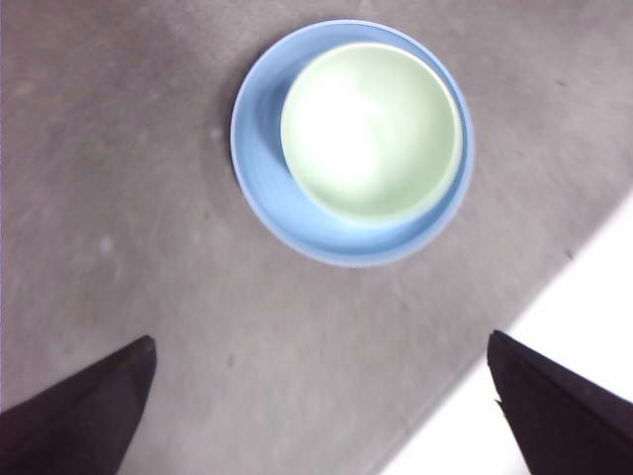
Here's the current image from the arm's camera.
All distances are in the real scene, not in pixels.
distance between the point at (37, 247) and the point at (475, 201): 14.5 in.
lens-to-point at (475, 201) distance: 16.1 in.
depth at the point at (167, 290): 14.3 in.
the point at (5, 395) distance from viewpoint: 13.5 in.
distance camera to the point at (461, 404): 15.7 in.
